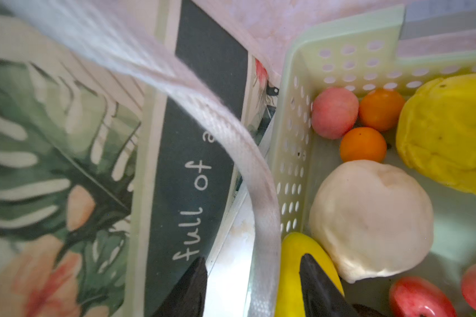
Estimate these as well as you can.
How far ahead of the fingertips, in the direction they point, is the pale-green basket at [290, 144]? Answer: 7.4 cm in the pointing direction.
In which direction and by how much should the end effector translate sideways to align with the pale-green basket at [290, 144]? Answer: I'd say 3.2 cm to the right.
